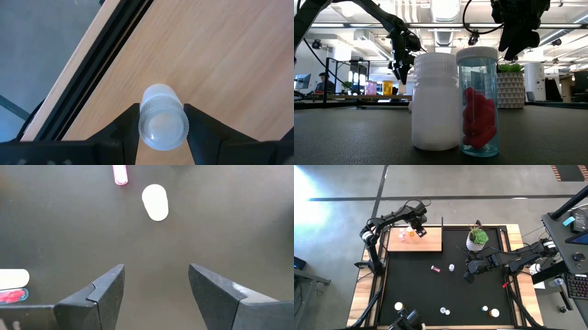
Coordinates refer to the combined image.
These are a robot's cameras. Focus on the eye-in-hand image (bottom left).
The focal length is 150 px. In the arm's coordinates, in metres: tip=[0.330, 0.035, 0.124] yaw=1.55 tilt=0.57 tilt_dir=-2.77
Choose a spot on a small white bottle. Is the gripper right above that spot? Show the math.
Small white bottle: pixel (155, 202)
Where the gripper would land: (173, 272)
Offset right in the image ≈ -0.016 m
Offset up in the image ≈ 0.090 m
Image right, in the arm's axes = (cos(yaw), sin(yaw)) = (cos(1.55), sin(1.55)) = (0.021, 1.000)
Image up, in the arm's axes = (-sin(yaw), cos(yaw)) = (-1.000, 0.021)
Move = offset right × image right + offset up × image up = -0.016 × (0.021, 1.000) + 0.090 × (-1.000, 0.021) = (-0.090, -0.014) m
New position = tip + move = (0.330, 0.035) + (-0.090, -0.014) = (0.240, 0.021) m
Length of the move = √((-0.090)² + (-0.014)²) = 0.091 m
Lined up (within 0.02 m)? 0.091 ≥ 0.02, so no
